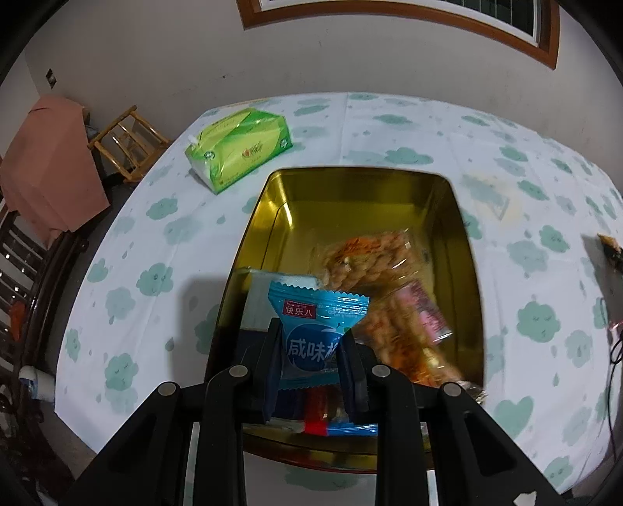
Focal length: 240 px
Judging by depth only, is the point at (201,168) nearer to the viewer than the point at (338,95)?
yes
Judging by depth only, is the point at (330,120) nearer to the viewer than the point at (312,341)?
no
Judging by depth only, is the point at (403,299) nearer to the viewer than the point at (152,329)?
yes
